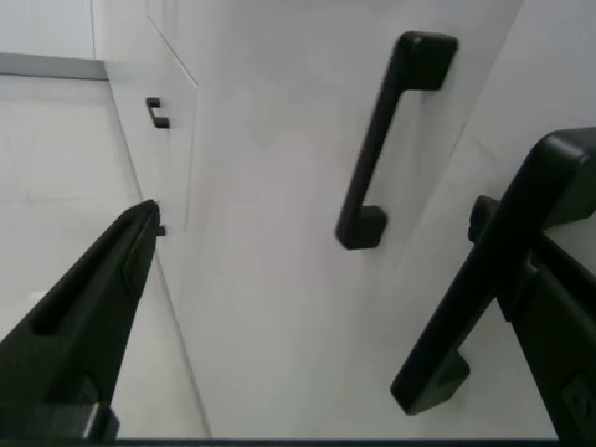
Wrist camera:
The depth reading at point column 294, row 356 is 0.294 m.
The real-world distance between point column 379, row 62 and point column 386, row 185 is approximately 0.057 m.
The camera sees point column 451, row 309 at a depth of 0.119 m.
